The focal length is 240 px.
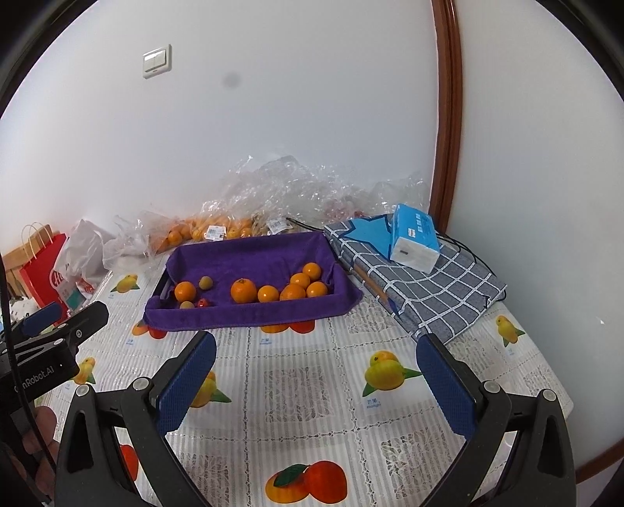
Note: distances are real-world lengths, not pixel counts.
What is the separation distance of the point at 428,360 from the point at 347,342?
0.24 meters

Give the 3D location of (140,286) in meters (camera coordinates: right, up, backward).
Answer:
(-0.385, -0.047, -0.423)

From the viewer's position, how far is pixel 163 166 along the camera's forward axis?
534 mm

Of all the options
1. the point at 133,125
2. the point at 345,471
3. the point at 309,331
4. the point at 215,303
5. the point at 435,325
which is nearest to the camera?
the point at 345,471

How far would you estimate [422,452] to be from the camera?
0.605ft

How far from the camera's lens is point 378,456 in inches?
7.46

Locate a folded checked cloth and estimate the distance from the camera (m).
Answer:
[425, 289], 0.385 m

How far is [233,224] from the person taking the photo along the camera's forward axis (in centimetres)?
55.8

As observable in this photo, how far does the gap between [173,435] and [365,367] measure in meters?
0.27

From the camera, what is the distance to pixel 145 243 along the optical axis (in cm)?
42.2

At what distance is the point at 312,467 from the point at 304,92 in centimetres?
71.8

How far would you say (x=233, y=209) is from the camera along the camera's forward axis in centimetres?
58.7

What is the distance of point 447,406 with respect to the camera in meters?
0.07

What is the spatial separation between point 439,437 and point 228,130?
2.408ft

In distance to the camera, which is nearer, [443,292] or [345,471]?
[345,471]

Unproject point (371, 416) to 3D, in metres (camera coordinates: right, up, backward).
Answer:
(0.063, -0.173, -0.231)

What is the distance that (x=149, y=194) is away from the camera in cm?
56.7

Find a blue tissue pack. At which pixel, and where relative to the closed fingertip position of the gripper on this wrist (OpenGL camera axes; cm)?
[414, 238], offset (17.7, 8.5, -28.0)

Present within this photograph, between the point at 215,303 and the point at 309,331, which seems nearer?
the point at 309,331
